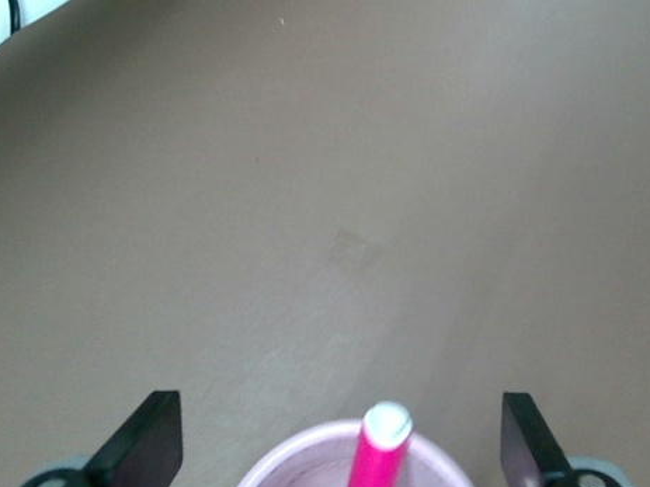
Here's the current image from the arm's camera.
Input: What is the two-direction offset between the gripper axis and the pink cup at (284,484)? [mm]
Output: It's 24 millimeters left and 47 millimeters down in the gripper's frame.
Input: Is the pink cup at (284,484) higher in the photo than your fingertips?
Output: No.
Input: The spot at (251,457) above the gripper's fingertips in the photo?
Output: No.
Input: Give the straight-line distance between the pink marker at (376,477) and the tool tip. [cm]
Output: It measures 2.8 centimeters.
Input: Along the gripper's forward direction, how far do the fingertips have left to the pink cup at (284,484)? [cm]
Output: 3.2 centimeters from the fingertips.
